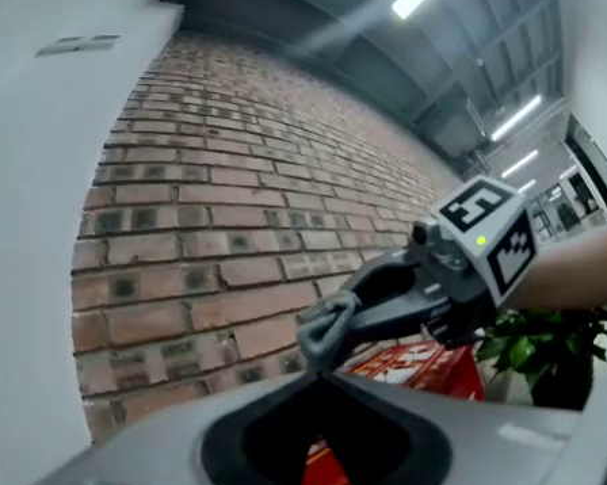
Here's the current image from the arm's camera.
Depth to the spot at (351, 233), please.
approximately 0.563 meters
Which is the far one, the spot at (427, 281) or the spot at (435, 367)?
the spot at (435, 367)
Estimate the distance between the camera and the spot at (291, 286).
approximately 0.384 meters
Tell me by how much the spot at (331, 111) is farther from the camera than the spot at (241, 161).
approximately 0.579 meters
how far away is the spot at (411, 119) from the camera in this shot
approximately 2.359 meters
